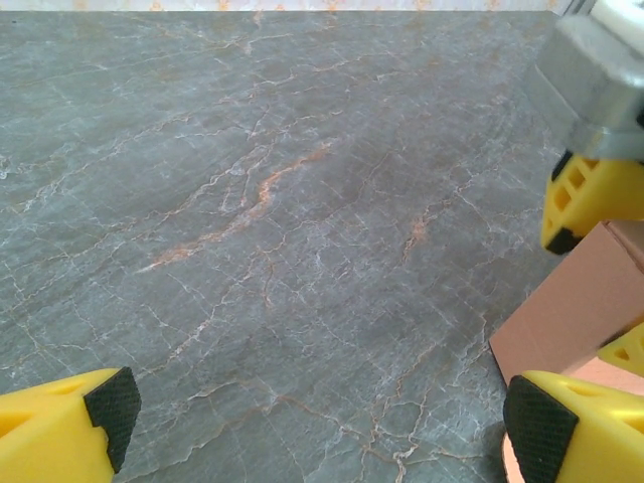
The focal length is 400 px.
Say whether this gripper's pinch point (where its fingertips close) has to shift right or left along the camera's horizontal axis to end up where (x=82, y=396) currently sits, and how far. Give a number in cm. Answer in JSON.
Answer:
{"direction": "left", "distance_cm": 4.6}

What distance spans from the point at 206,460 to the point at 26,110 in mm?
274

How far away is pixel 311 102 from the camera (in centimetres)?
36.1

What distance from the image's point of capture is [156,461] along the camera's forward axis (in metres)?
0.169

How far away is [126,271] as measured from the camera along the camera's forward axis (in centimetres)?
22.1

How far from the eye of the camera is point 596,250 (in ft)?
0.557

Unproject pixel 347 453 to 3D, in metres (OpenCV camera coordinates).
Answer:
(0.014, 0.099, 0.185)

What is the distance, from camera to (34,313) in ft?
0.645

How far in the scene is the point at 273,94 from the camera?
35.7 cm

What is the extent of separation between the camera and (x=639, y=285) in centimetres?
15.0

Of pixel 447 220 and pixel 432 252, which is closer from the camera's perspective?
pixel 432 252

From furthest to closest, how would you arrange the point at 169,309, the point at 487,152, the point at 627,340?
the point at 487,152
the point at 169,309
the point at 627,340

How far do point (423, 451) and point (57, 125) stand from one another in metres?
0.314

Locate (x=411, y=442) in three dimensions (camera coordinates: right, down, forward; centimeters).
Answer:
(4.6, 9.9, 19.4)

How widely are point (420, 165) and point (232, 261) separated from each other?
0.603 feet

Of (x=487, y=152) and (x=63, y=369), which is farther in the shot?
(x=487, y=152)

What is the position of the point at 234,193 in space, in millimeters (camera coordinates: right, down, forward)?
(-57, -34, 273)

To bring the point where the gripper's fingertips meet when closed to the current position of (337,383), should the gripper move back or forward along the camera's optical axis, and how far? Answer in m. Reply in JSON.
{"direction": "forward", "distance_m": 0.111}

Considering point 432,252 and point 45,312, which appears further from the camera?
point 432,252

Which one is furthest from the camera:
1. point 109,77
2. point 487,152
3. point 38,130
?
point 487,152

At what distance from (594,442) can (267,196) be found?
23.6cm

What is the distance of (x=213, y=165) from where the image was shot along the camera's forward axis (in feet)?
0.938

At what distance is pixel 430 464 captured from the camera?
0.189 metres

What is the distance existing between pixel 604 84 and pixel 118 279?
22.4cm

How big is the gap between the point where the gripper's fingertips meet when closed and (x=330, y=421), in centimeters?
11.3

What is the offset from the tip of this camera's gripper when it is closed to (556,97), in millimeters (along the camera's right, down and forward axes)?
(68, -77, 19)

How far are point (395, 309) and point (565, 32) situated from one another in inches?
6.51
